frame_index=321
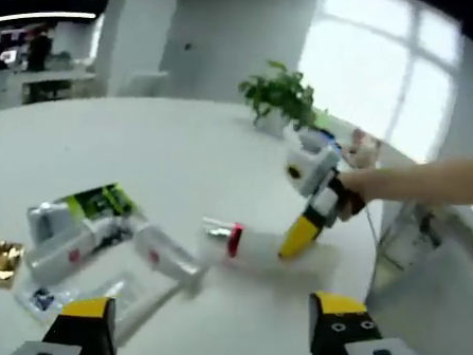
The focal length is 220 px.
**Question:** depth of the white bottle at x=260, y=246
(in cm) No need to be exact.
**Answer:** 32 centimetres

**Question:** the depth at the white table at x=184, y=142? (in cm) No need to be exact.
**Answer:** 62 centimetres

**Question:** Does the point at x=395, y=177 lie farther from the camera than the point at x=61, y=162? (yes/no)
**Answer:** No

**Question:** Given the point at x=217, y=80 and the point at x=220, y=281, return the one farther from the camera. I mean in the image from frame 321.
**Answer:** The point at x=217, y=80

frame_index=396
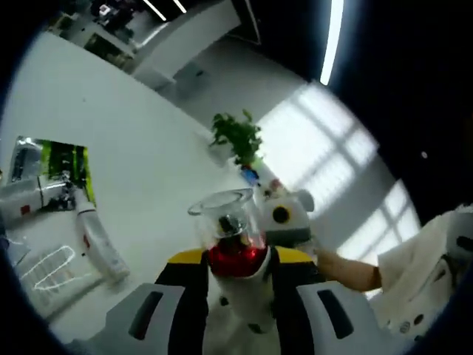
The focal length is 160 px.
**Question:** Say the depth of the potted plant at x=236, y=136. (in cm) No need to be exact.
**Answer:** 90 centimetres

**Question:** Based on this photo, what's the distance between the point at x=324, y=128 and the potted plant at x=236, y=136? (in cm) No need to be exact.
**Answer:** 200 centimetres

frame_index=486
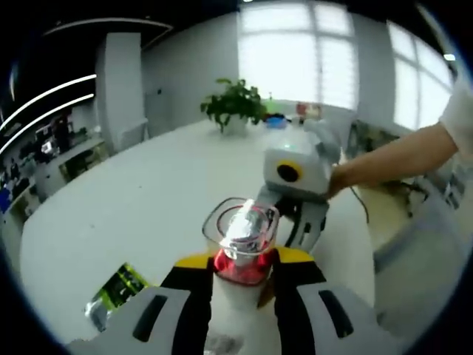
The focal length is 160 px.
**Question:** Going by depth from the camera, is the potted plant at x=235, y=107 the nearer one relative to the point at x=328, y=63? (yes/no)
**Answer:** Yes

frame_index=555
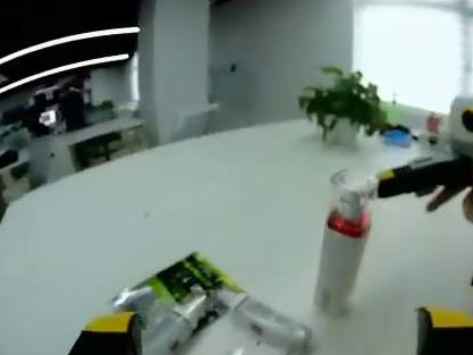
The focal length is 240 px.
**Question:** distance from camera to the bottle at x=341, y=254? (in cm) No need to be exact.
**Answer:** 20 centimetres

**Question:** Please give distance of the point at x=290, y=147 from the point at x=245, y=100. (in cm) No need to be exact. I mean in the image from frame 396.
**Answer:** 113 centimetres

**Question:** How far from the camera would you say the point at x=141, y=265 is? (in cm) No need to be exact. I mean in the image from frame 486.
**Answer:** 21 centimetres

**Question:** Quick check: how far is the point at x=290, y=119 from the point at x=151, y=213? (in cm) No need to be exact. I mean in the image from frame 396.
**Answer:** 256 centimetres

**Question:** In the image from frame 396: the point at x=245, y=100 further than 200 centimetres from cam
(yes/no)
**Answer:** Yes

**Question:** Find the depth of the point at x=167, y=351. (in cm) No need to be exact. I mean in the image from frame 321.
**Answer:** 15 centimetres

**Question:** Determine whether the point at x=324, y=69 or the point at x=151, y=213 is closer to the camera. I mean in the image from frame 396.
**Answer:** The point at x=151, y=213

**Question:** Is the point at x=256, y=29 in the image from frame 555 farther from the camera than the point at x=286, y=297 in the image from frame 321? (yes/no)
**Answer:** Yes

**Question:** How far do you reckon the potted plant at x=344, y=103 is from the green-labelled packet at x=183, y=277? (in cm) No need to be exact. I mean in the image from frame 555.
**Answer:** 85 centimetres

